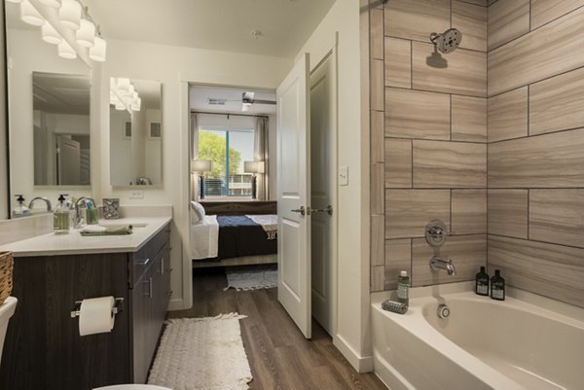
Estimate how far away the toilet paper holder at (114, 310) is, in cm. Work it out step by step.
Edge pixels: (70, 311), (121, 308)
Physical size ≈ 21.9 cm
Size in the image = √((121 - 70)² + (311 - 308)²) = 51 px
Focal length ≈ 300 px
Distance from the camera = focal length · physical size / size in the image = 300 · 21.9 / 51 = 128.8 cm
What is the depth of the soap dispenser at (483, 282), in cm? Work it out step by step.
Edge pixels: (482, 266), (481, 295)
Physical size ≈ 18.9 cm
Size in the image = √((482 - 481)² + (295 - 266)²) = 29 px
Distance from the camera = focal length · physical size / size in the image = 300 · 18.9 / 29 = 195.5 cm
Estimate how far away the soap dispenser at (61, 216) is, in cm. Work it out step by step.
Edge pixels: (61, 194), (61, 233)
Physical size ≈ 23.1 cm
Size in the image = 233 - 194 = 39 px
Distance from the camera = focal length · physical size / size in the image = 300 · 23.1 / 39 = 177.7 cm
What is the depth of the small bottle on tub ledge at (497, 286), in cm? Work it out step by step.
Edge pixels: (498, 269), (497, 300)
Physical size ≈ 18.8 cm
Size in the image = √((498 - 497)² + (300 - 269)²) = 31 px
Distance from the camera = focal length · physical size / size in the image = 300 · 18.8 / 31 = 181.9 cm
